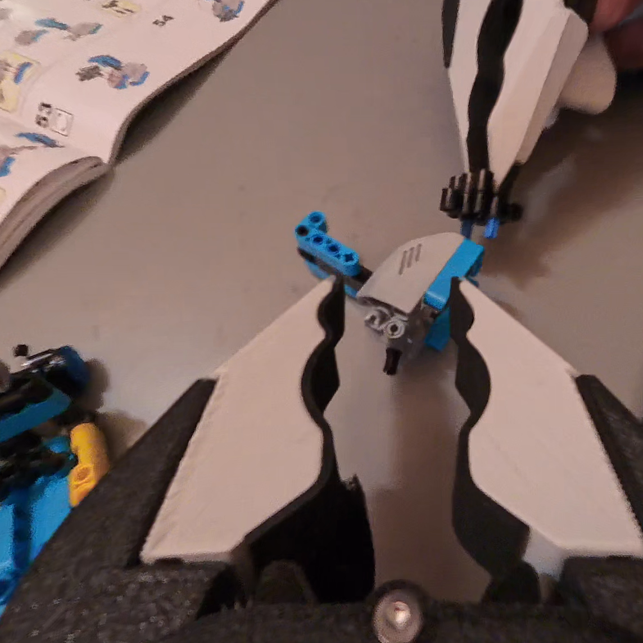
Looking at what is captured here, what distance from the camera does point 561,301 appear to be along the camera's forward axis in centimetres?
18.6

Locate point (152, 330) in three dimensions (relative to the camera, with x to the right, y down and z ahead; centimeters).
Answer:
(-6.8, 0.4, 20.8)

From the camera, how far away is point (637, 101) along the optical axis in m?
0.230

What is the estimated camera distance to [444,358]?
182 millimetres

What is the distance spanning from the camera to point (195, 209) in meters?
0.234

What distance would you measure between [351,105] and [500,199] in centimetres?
12.5

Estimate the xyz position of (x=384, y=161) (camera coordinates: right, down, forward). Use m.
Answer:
(0.035, -0.083, 0.233)

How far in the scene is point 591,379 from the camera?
0.084 metres

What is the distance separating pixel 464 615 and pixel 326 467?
1.22 inches

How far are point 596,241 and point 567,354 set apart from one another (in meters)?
0.062

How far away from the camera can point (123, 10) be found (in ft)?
0.984

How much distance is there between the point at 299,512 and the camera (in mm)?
69

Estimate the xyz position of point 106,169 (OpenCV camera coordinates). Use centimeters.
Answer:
(-10.3, -7.5, 25.0)

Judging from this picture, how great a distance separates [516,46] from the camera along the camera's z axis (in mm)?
157

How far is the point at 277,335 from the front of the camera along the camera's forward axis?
4.30 inches
